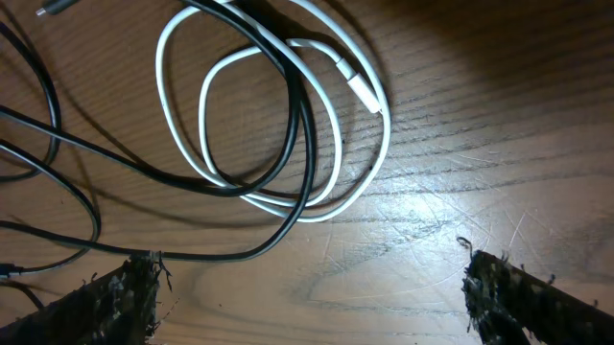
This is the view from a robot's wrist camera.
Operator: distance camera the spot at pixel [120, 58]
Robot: Roughly 15.7 centimetres from the viewpoint.
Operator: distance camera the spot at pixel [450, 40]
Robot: Roughly 11.2 centimetres from the viewpoint.
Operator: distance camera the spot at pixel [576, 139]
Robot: Roughly 11.5 centimetres from the viewpoint.
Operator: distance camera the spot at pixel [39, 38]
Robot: Roughly 16.6 centimetres from the viewpoint.
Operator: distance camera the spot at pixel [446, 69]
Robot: Roughly 11.7 centimetres from the viewpoint.
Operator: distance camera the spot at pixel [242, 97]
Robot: Roughly 14.7 centimetres from the viewpoint.
